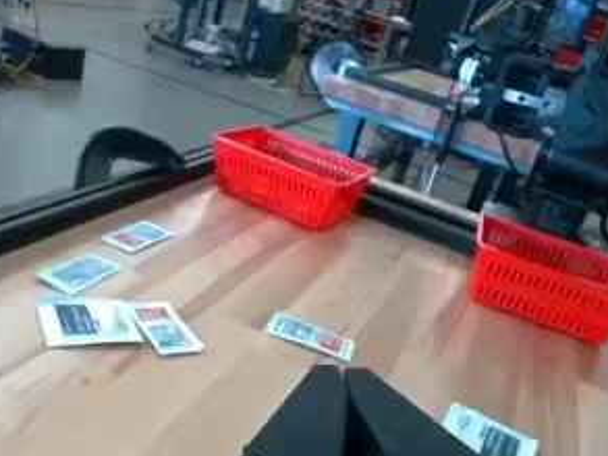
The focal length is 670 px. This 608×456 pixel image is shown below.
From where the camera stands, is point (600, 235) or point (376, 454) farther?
point (600, 235)

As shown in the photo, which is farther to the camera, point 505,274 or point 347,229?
point 347,229

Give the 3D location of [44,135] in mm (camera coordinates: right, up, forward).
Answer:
(-1130, 397, 2945)

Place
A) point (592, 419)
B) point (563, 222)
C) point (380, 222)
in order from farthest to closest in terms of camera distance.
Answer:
point (380, 222) > point (563, 222) > point (592, 419)

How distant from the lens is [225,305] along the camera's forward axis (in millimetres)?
479

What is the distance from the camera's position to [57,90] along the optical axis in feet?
11.688

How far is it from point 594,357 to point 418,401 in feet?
0.716

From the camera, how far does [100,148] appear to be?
0.660 meters

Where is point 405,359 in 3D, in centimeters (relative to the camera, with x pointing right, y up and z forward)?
(7.2, -9.4, 47.2)

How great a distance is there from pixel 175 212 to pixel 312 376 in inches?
20.80

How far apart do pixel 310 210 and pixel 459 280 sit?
159 mm

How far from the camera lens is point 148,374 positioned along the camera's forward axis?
376 millimetres

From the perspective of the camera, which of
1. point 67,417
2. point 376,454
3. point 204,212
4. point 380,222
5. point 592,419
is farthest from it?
point 380,222

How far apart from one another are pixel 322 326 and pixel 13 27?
372.9 cm

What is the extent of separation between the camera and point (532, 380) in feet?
1.614

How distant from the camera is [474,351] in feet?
1.689

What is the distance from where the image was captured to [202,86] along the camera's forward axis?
14.037 feet

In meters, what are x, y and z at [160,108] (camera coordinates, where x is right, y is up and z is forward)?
(-0.776, 0.638, 3.695)

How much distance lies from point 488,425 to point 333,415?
1.215 feet

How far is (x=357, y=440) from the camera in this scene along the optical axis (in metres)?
0.083

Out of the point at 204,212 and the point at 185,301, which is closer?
the point at 185,301

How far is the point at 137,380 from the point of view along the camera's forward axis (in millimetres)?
368

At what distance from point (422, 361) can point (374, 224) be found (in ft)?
0.892
